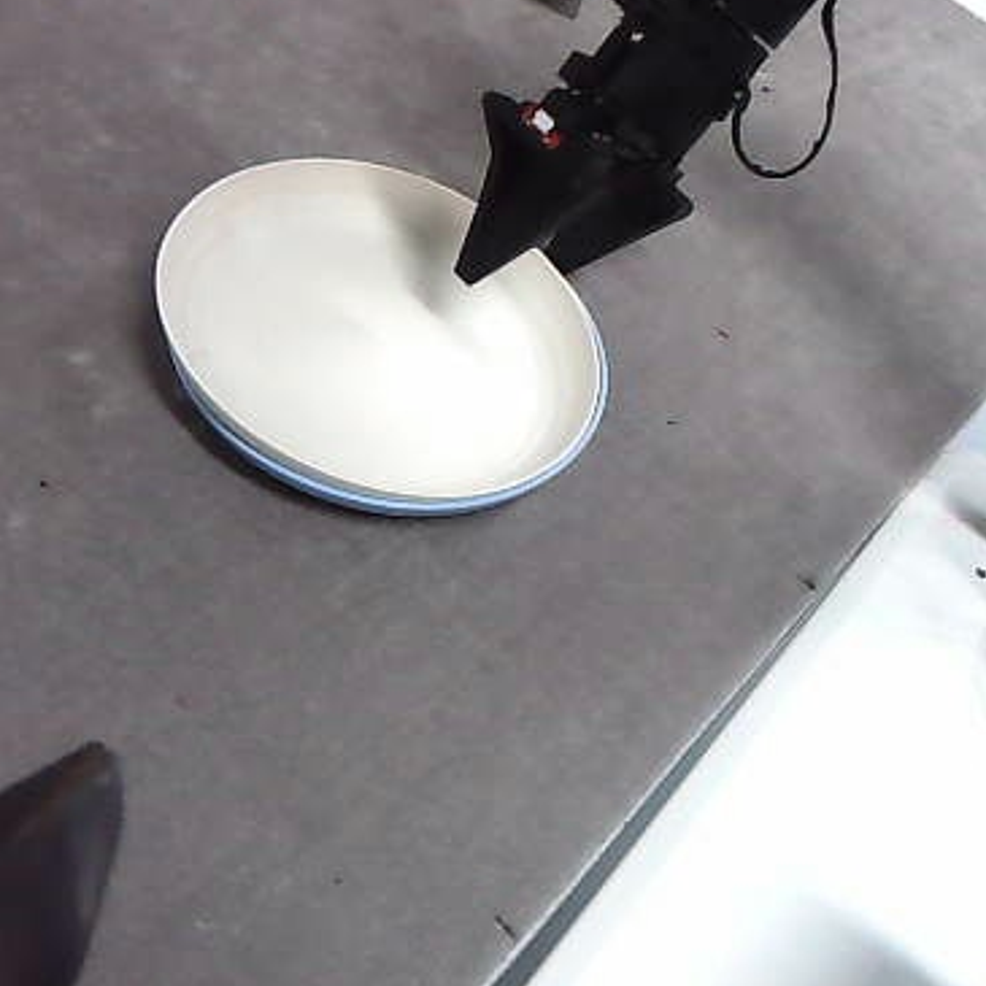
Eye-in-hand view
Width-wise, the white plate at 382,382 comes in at 20.3 centimetres.
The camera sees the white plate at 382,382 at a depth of 55.9 centimetres.
